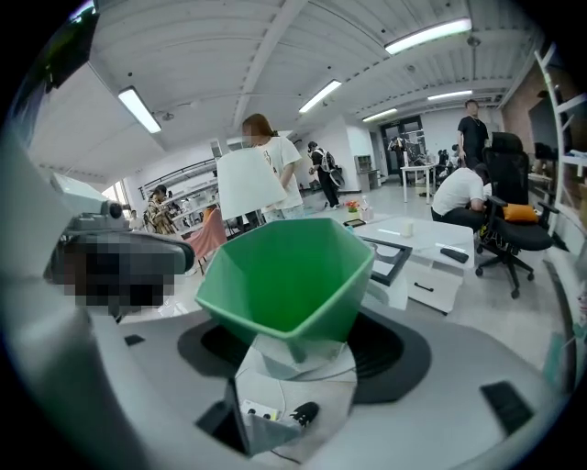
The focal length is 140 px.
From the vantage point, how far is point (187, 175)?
261.8cm

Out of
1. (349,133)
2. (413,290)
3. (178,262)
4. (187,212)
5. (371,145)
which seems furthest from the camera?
(371,145)

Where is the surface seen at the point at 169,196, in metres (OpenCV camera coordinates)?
(-3.054, -0.907, 2.580)

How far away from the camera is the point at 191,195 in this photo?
277.1 centimetres

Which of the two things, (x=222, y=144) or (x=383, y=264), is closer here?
(x=383, y=264)

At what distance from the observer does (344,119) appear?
370.3 cm

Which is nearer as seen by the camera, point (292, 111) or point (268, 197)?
point (268, 197)

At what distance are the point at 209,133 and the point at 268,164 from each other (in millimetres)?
4097

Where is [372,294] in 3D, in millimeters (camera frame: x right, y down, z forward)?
(151, 118, 243)

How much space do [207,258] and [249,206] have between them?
285.3 centimetres

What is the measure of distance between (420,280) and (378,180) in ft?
15.989

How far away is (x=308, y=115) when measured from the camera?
3455mm

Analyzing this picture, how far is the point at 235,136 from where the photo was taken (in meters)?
3.203

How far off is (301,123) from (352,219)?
450.9 cm

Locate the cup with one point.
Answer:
(288, 274)

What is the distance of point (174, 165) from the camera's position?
486.5cm

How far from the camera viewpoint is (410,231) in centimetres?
74.5

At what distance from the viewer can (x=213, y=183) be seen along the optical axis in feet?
9.360
